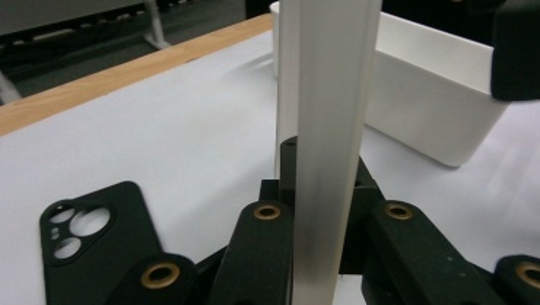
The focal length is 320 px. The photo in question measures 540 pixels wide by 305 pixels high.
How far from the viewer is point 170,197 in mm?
290

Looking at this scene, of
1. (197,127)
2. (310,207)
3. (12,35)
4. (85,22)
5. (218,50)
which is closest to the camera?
(310,207)

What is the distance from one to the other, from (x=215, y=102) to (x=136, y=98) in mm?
98

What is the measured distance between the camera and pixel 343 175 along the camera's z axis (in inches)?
2.50

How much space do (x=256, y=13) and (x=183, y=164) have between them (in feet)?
4.457

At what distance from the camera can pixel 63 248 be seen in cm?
24.2

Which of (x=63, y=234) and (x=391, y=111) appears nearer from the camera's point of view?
(x=63, y=234)

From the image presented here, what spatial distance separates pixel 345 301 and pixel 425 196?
0.136 meters

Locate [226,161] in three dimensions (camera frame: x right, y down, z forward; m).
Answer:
(-0.043, 0.009, 0.324)

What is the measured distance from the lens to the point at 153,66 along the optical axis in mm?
496

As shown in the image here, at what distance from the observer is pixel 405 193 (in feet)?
0.978

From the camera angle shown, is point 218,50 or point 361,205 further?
point 218,50

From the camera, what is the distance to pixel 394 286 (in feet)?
0.213

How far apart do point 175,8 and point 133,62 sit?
2058mm

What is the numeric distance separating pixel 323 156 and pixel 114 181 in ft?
0.944

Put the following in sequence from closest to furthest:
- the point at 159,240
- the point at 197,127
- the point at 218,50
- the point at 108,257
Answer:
the point at 108,257 → the point at 159,240 → the point at 197,127 → the point at 218,50

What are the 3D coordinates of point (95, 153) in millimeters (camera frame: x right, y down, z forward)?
(-176, 1, 328)

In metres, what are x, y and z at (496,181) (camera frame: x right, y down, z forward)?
(0.233, 0.030, 0.312)

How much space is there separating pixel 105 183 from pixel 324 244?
281 millimetres

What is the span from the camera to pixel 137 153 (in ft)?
1.081

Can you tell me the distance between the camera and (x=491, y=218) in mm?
280

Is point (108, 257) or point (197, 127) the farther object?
point (197, 127)

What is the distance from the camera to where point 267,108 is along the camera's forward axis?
0.391 m
